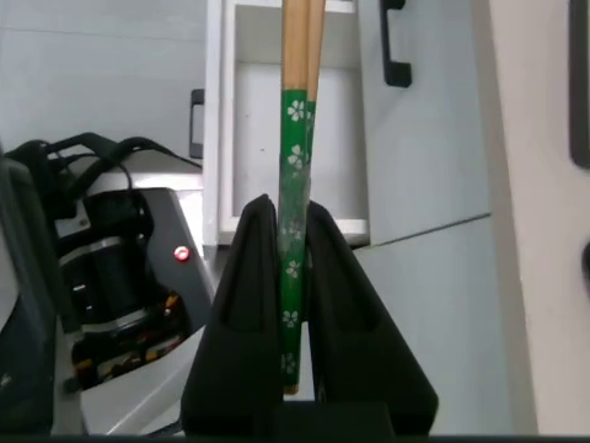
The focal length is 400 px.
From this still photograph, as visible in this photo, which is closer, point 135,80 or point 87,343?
point 87,343

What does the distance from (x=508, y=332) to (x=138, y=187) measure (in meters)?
0.649

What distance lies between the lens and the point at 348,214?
25.10 inches

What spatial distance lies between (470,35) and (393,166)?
139 mm

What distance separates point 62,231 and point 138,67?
498 mm

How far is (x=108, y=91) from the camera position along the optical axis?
3.162 feet

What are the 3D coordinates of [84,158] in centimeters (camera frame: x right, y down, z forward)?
(-38.0, -11.4, 68.8)

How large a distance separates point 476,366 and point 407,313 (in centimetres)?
10.0

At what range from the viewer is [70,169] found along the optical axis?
0.676 m

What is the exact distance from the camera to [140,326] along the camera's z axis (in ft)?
2.403

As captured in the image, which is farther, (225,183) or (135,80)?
(135,80)

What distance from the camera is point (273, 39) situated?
605 mm

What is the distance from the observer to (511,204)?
22.7 centimetres

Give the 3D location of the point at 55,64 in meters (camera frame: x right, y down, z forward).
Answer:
(-0.607, -0.399, 0.960)

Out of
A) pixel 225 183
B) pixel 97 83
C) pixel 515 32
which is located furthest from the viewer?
pixel 97 83

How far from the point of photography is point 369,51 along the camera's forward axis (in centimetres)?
46.0

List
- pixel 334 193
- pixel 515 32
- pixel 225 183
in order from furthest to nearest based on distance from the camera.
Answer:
1. pixel 334 193
2. pixel 225 183
3. pixel 515 32

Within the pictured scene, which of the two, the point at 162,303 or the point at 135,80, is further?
the point at 135,80

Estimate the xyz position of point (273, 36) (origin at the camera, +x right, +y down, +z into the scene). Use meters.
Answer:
(-0.033, -0.276, 0.595)

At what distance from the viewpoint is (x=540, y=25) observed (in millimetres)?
250

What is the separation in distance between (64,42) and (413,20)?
967mm

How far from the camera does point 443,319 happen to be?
30.7 cm

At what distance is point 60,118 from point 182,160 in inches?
16.81
